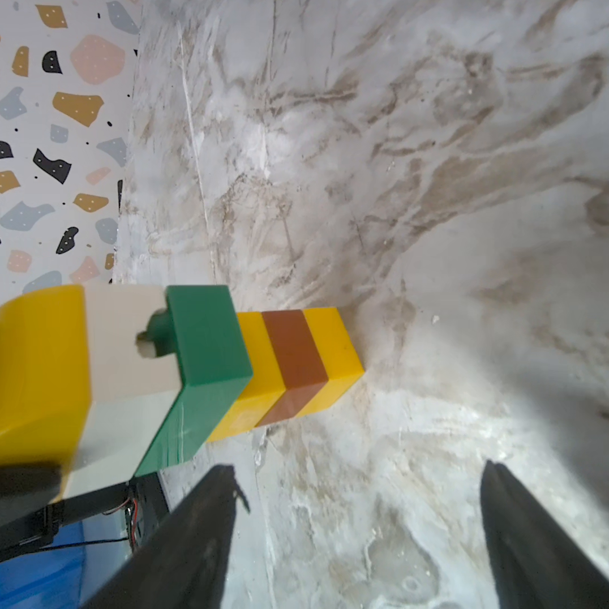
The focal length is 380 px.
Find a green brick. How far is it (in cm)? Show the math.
Pixel: (196, 331)
Edge pixels: (191, 457), (204, 286)
Size in pixels = sqrt((204 - 191)^2 + (457 - 286)^2) = 171 px
Actual size ≈ 5.4 cm
Depth = focal length * actual size / size in pixels = 380 * 5.4 / 171 = 12.0 cm
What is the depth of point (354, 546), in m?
0.163
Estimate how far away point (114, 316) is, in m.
0.100
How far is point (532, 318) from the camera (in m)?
0.111
